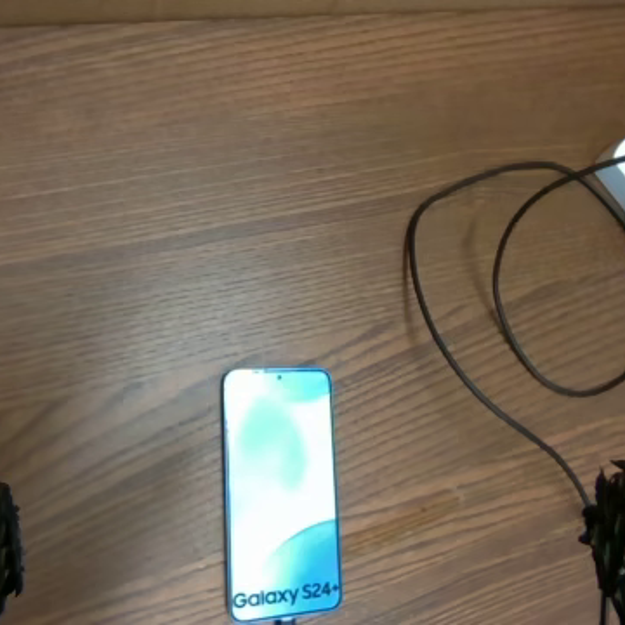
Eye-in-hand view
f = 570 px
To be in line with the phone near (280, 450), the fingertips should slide 0.3 inches to the left.
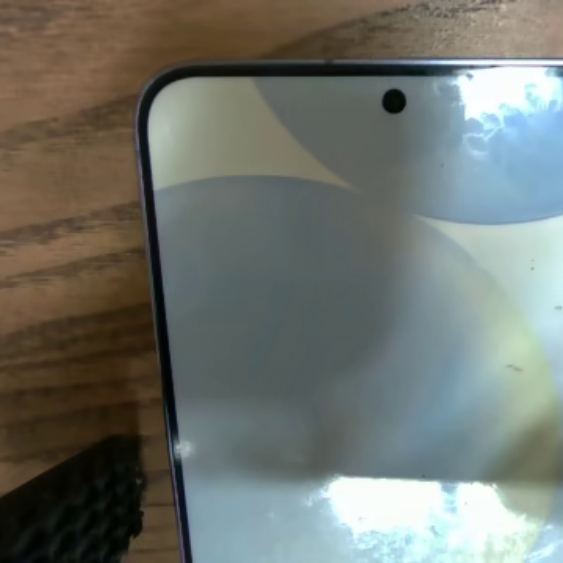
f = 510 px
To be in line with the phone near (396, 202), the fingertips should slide 0.3 inches to the right.
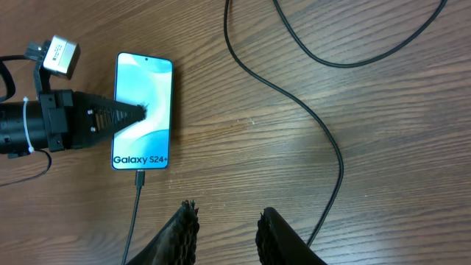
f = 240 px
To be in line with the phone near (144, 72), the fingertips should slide 5.0 inches to the left.
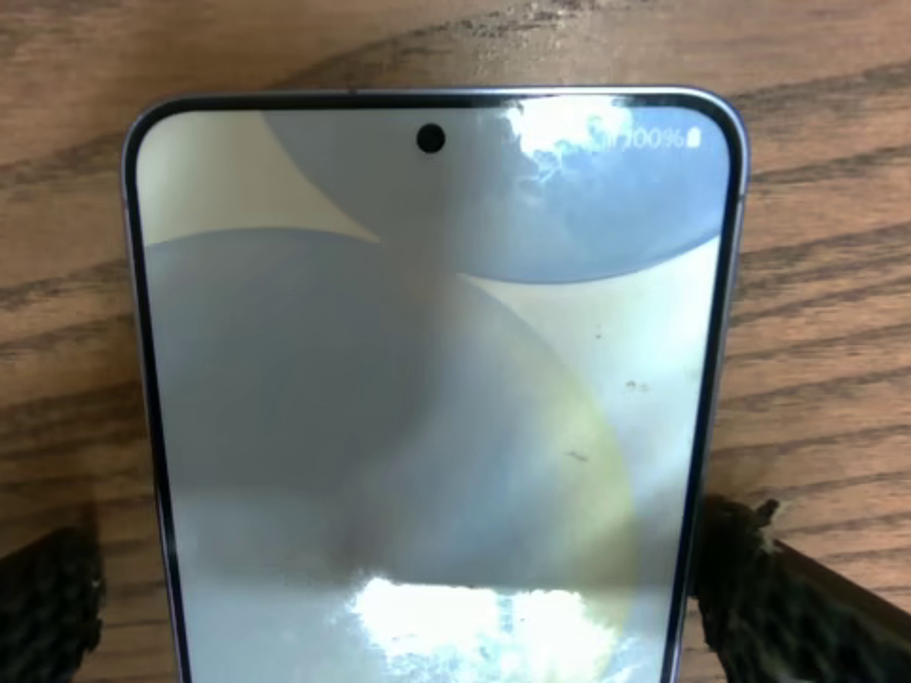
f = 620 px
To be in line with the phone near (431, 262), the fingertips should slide 0.3 inches to the right.
